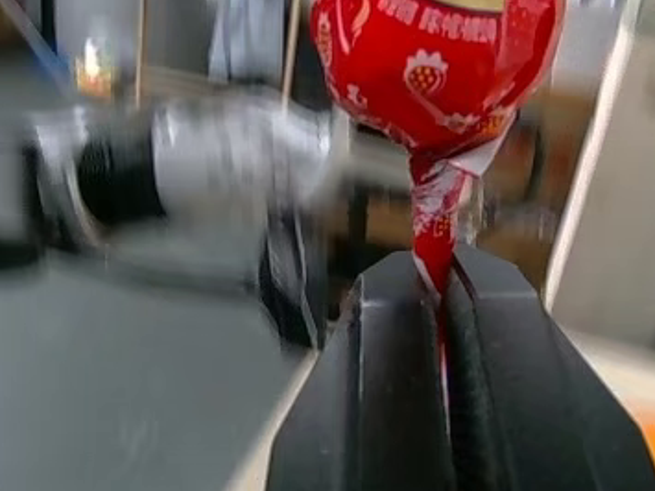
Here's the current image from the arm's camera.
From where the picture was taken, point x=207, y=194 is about 33.4 cm away.
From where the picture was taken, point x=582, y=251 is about 105.4 cm away.
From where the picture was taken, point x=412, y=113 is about 8.2 cm away.
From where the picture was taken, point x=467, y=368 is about 7.1 cm away.
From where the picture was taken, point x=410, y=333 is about 7.4 cm away.
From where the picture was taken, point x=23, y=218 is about 33.0 cm away.
